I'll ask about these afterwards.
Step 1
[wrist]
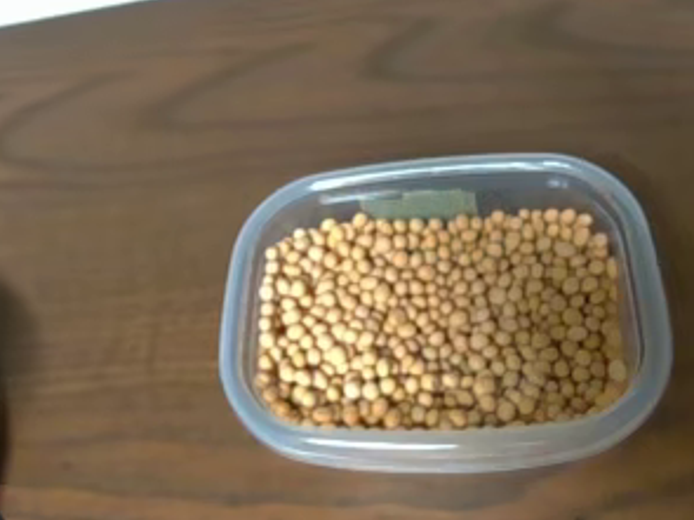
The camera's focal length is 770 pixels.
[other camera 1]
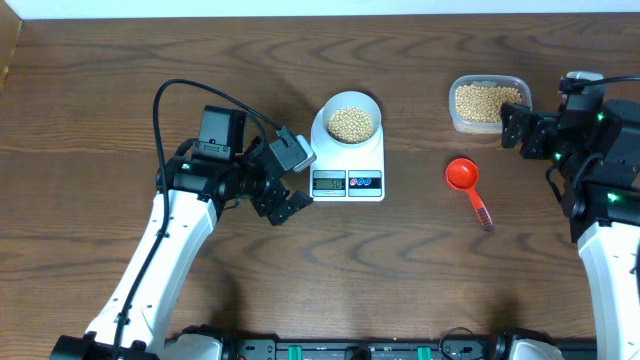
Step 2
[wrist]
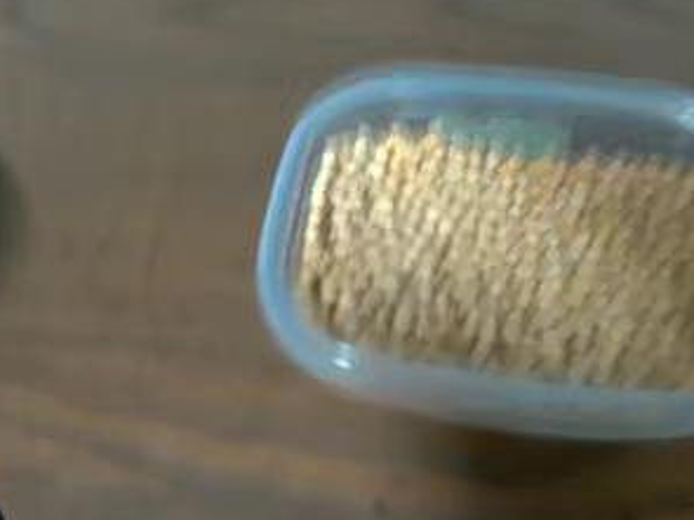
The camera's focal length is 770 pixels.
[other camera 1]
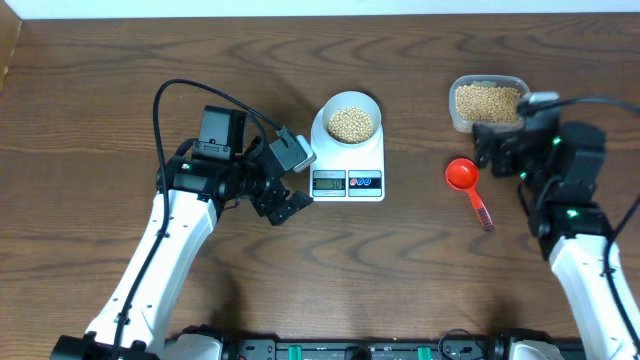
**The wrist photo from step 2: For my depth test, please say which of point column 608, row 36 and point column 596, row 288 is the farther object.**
point column 608, row 36

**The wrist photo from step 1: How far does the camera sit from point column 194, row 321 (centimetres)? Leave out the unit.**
37.9

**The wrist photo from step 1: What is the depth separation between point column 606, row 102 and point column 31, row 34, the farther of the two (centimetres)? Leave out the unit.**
11.3

